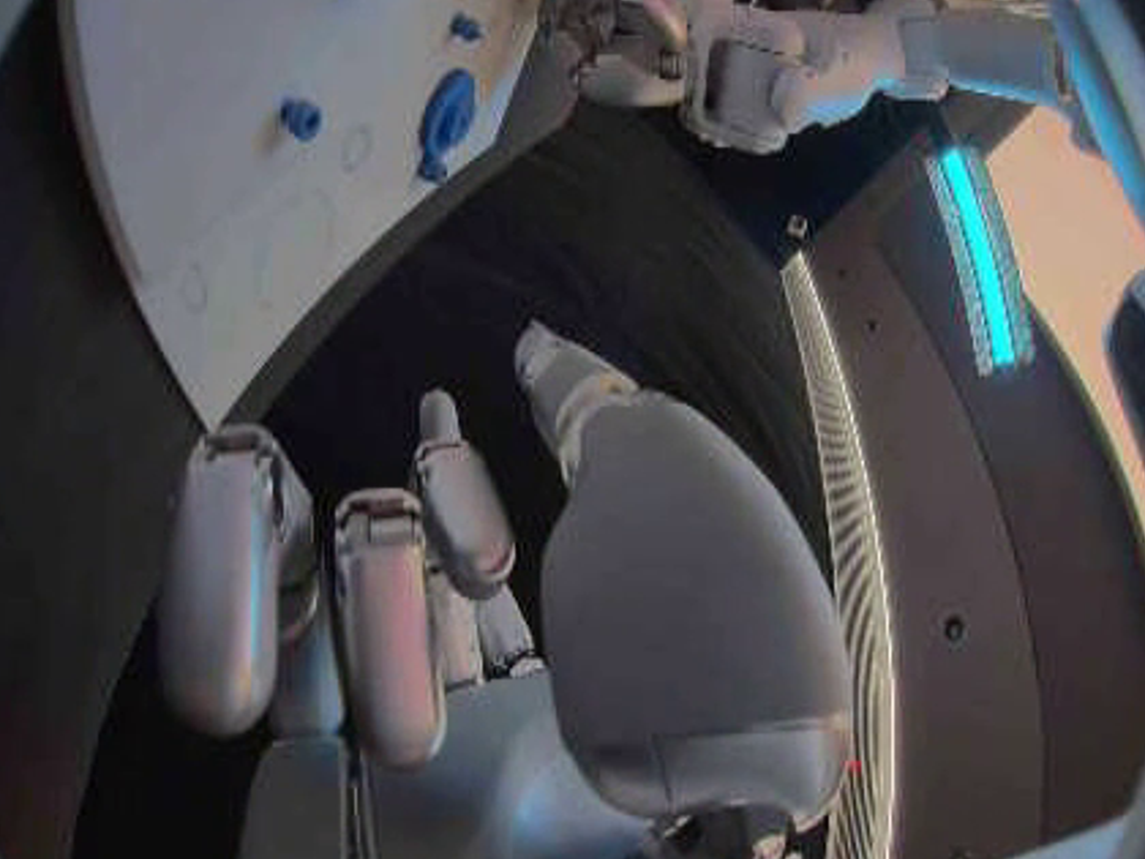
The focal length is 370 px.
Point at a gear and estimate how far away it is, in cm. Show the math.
Location: (445, 115)
Edges: (428, 178), (463, 72)
Span in the image = √((463 − 428)² + (178 − 72)²) = 112 px
Physical span ≈ 7.5 cm
Distance from the camera = focal length × physical span / span in the image = 370 × 7.5 / 112 = 24.8 cm
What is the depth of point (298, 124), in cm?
9.9
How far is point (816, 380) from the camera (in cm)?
194.4
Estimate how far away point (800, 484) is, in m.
1.46
